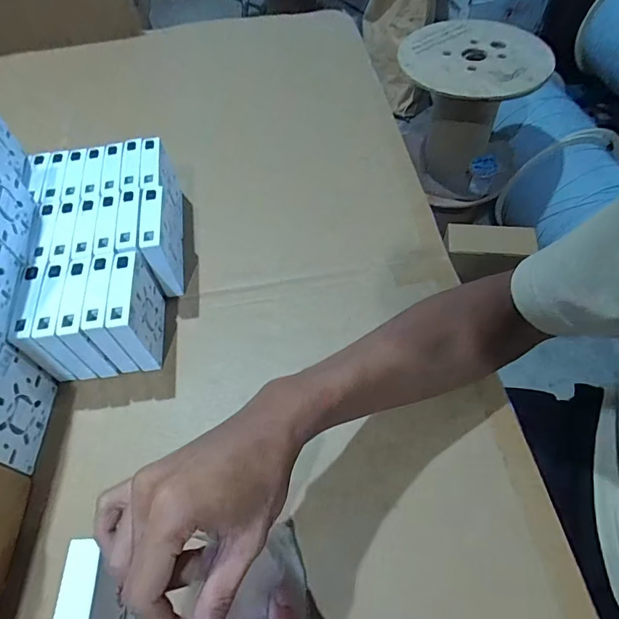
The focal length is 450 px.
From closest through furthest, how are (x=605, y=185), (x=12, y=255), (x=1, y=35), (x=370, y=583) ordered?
1. (x=370, y=583)
2. (x=12, y=255)
3. (x=1, y=35)
4. (x=605, y=185)

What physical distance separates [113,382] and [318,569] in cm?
26.0

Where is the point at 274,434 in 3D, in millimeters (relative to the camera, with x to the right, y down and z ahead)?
(-20, 74, 263)

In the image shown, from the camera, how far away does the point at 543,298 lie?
0.338m

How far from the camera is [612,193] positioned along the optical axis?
111.9 centimetres

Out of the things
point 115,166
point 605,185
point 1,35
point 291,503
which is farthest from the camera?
point 605,185

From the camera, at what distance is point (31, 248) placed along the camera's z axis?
43.8 centimetres

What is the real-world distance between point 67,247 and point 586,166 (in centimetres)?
124.1

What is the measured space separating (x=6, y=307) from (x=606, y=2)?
1675mm

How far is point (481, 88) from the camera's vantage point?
95.0 cm

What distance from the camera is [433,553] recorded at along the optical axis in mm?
347

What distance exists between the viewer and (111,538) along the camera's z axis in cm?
26.9

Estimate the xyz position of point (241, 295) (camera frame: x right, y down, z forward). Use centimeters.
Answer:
(-7.6, -1.6, 49.9)

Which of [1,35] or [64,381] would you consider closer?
[64,381]

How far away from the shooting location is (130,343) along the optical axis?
16.00 inches

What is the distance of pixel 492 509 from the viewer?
0.360 m

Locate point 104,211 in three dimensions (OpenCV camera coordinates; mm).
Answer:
(-212, -102, 460)

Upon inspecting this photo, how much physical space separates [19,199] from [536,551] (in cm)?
55.4

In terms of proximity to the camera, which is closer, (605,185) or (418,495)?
(418,495)

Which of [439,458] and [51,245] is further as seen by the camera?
[51,245]

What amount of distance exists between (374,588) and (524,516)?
0.431 ft

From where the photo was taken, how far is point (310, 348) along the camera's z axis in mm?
464

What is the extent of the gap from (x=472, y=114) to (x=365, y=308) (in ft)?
2.530
